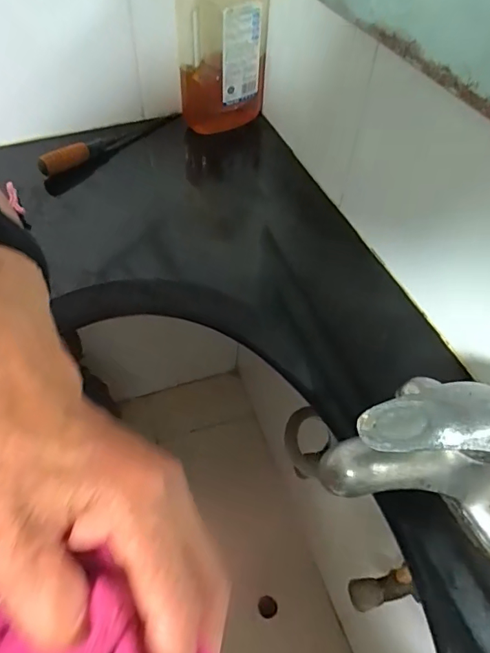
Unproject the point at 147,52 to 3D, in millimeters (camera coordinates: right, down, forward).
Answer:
(-132, -369, 594)

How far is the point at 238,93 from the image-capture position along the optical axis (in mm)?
609

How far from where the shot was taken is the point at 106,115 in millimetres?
736

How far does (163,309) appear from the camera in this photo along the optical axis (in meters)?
0.466

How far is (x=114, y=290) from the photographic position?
462 millimetres

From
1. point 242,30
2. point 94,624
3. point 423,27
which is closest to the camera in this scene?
point 94,624

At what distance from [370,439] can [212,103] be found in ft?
1.646

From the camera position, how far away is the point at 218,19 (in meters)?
0.534

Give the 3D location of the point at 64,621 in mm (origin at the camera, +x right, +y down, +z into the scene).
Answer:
(-58, 93, 153)

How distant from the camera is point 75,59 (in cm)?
67.2

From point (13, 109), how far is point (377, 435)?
2.603ft

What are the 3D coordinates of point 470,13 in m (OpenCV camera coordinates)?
(0.156, -0.219, 0.328)

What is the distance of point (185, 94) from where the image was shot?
61.0cm

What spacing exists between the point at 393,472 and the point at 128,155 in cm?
52.8

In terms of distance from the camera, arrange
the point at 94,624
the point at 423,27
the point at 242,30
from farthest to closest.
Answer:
the point at 242,30 > the point at 423,27 > the point at 94,624

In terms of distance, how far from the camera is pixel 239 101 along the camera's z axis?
2.022ft

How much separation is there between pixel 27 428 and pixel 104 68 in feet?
2.192

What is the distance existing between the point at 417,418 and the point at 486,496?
99mm

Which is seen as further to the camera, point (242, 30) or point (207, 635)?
point (242, 30)

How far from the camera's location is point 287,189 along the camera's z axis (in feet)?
1.945

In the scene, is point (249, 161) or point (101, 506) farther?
point (249, 161)

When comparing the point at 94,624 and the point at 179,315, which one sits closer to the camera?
the point at 94,624

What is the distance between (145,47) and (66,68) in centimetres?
18.4
